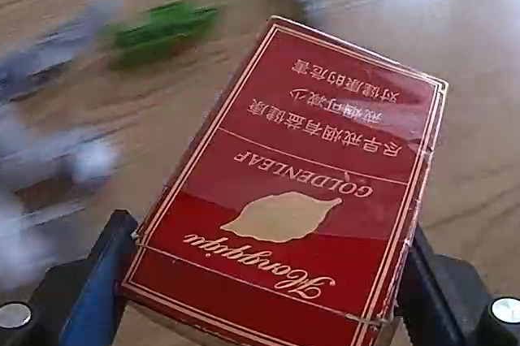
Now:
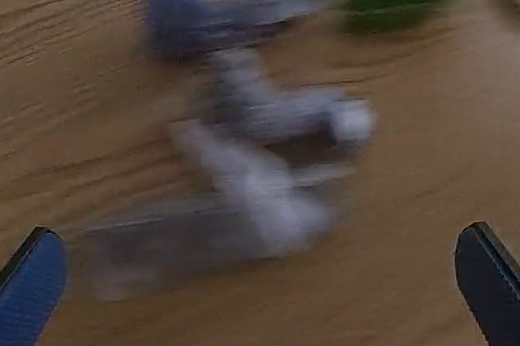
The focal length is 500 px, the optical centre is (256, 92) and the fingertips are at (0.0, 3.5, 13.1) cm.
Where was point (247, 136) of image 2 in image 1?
[1, 184]
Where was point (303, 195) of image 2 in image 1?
[36, 235]
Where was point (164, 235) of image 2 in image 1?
out of view
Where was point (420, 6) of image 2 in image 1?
[185, 34]
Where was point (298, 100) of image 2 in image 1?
[45, 146]
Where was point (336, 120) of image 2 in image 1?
[76, 161]
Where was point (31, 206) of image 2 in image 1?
out of view
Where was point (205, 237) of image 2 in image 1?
out of view
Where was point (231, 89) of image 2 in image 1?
out of view
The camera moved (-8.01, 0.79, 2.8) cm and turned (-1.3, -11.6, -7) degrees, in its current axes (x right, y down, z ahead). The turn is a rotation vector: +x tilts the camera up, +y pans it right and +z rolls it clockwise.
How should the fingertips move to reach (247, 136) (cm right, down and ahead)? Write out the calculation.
Same point in image 1: (1, 184)
Lens distortion: too large to triangulate
Depth ≈ 22.7 cm
Right of the camera = (x - centre x) · depth / focal length = (247 - 256) · 22.7 / 500 = -0.4 cm
Down from the camera = (y - centre y) · depth / focal length = (136 - 92) · 22.7 / 500 = 2.0 cm
From the fingertips = (right, down, depth) - fingertips = (-0.4, 2.0, 22.7) - (0.0, 3.5, 13.1) = (-0.4, -1.5, 9.6) cm
Between the fingers? no
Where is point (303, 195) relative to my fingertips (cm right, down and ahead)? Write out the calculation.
Same point in image 1: (36, 235)
Lens distortion: too large to triangulate
Depth ≈ 18.9 cm
Right of the camera = (x - centre x) · depth / focal length = (303 - 256) · 18.9 / 500 = 1.8 cm
Down from the camera = (y - centre y) · depth / focal length = (195 - 92) · 18.9 / 500 = 3.9 cm
From the fingertips = (right, down, depth) - fingertips = (1.8, 3.9, 18.9) - (0.0, 3.5, 13.1) = (1.8, 0.4, 5.8) cm
Between the fingers? no
